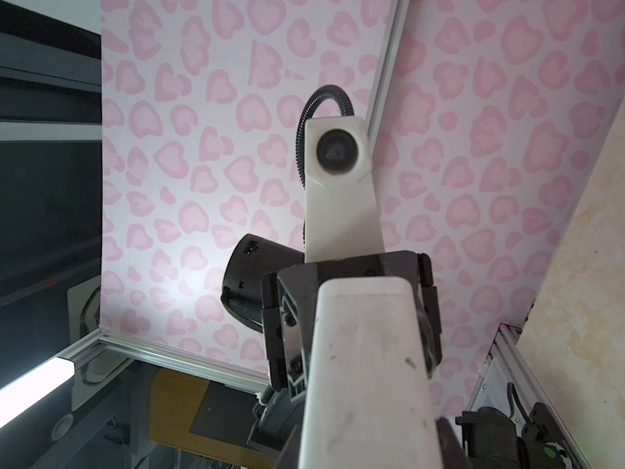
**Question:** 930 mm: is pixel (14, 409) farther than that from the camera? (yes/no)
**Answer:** No.

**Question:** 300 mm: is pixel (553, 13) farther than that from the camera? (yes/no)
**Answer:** Yes.

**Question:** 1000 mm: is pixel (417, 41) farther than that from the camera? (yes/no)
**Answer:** No.

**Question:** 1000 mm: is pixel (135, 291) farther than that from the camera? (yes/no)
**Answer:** No.

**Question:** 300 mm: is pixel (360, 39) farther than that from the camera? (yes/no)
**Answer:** Yes.

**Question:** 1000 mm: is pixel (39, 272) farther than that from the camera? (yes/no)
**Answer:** Yes.

